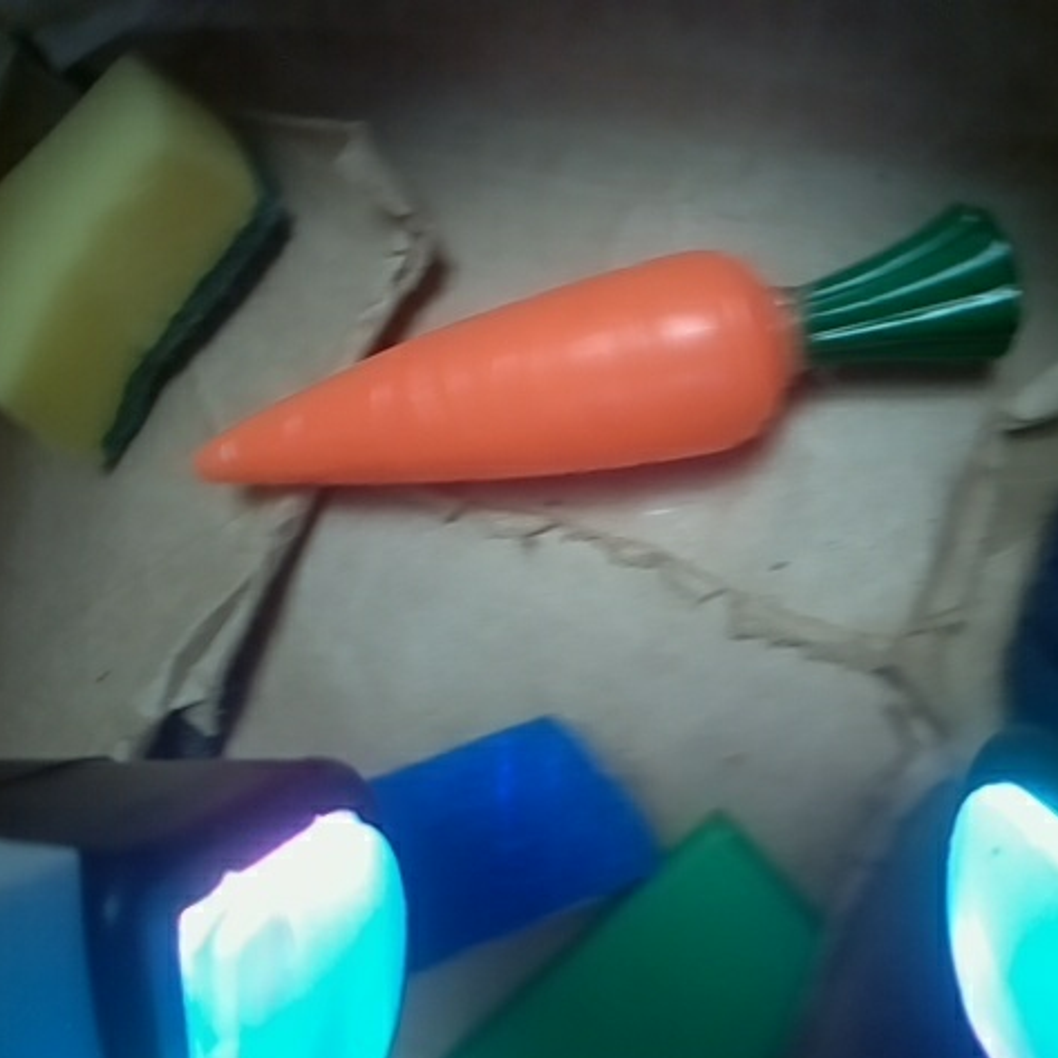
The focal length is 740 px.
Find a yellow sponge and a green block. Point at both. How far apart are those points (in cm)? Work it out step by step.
Yellow sponge: pixel (92, 249), depth ≈ 10.8 cm
Green block: pixel (658, 967), depth ≈ 9.7 cm
Offset across the image ≈ 13.5 cm
Depth offset = 10.8 - 9.7 = 1.1 cm
Total distance = √(offset across the image² + depth offset²) = √(13.5² + 1.1²) = 13.5 cm
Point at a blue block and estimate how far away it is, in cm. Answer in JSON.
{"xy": [499, 824], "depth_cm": 9.9}
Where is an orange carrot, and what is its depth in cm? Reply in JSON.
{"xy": [537, 399], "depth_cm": 10.0}
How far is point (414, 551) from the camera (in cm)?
12.3
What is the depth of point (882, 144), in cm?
11.4
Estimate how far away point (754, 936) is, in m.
0.096
